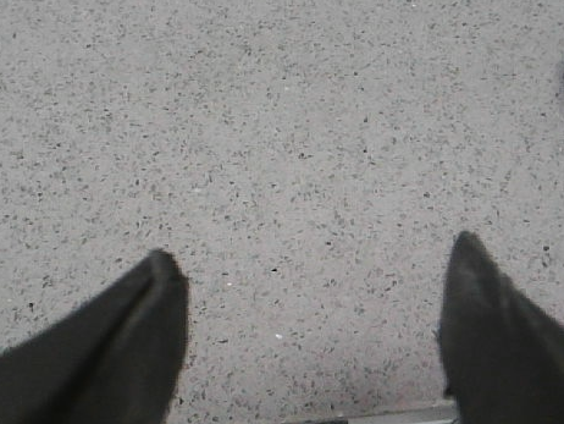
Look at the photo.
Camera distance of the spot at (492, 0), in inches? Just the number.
13.8
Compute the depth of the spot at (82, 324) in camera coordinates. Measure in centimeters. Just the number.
8.8
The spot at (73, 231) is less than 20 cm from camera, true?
no
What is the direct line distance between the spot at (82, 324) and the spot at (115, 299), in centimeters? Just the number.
0.8
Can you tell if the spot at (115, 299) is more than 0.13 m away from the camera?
no
